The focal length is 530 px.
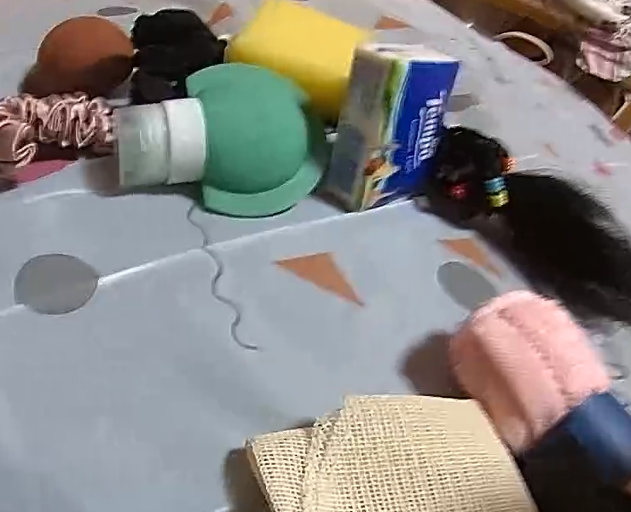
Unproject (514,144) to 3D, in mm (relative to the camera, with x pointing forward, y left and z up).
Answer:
(346, -136, 85)

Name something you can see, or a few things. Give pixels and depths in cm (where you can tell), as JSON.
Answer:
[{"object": "folded cream mesh cloth", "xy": [410, 499]}, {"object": "black scrunchie", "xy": [176, 48], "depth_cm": 23.0}, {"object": "yellow sponge", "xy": [299, 48], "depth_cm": 25.1}, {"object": "brown ball", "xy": [86, 52], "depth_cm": 22.1}, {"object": "pink scrunchie", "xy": [43, 124], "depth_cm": 19.9}]

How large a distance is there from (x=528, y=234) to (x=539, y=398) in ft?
0.39

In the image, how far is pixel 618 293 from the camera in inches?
9.31

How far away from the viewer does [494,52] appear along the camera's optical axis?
0.53m

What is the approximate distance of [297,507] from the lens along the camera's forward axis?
0.384 ft

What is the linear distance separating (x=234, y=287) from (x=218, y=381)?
4.1 cm

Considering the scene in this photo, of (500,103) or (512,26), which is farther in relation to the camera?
(512,26)

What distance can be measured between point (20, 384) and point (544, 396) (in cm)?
15.8

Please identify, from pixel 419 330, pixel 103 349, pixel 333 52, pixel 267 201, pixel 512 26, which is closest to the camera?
pixel 103 349

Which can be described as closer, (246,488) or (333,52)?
(246,488)

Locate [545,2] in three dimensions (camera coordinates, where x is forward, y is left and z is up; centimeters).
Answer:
(143.2, -70.0, 86.3)

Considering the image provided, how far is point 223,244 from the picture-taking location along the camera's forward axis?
0.20 m

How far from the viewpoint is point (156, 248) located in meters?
0.19

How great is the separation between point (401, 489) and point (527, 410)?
0.05 meters

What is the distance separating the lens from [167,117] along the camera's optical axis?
0.650ft

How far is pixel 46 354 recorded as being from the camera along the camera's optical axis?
14.1 centimetres

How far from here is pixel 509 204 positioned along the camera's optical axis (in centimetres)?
25.2
